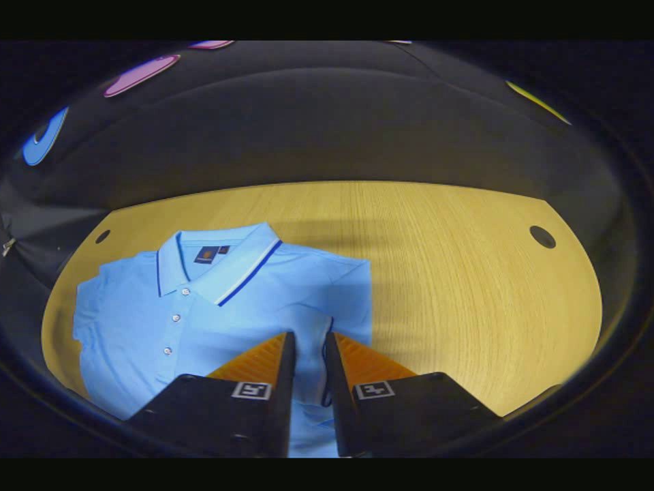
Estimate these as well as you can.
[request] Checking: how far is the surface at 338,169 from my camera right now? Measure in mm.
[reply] 312
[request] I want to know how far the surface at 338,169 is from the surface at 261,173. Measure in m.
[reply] 0.130
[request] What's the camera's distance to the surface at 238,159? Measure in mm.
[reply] 285
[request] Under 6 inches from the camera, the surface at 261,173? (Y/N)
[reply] N
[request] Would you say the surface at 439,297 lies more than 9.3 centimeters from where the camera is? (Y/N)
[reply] Y
